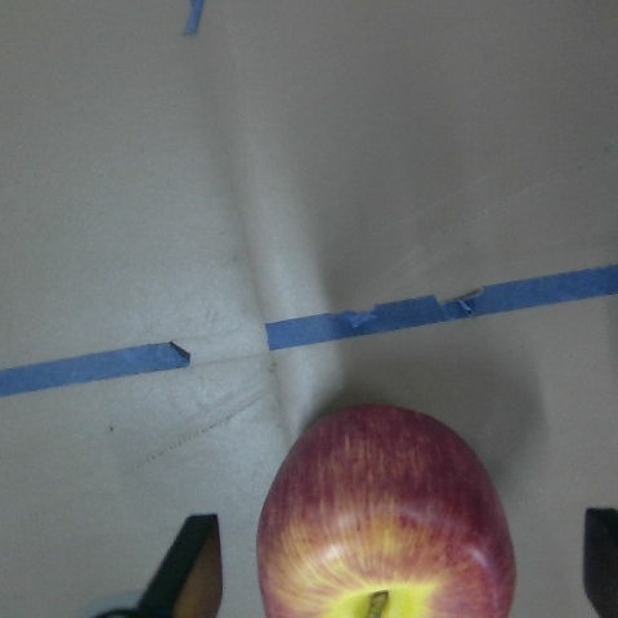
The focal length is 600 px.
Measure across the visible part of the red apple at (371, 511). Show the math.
True size ~ 6.9 cm
Opposite edges: (262, 511), (502, 511)
Apparent size = 502 - 262 = 240 px
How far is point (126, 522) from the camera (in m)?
0.230
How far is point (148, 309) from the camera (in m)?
0.207
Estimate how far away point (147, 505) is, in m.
0.227
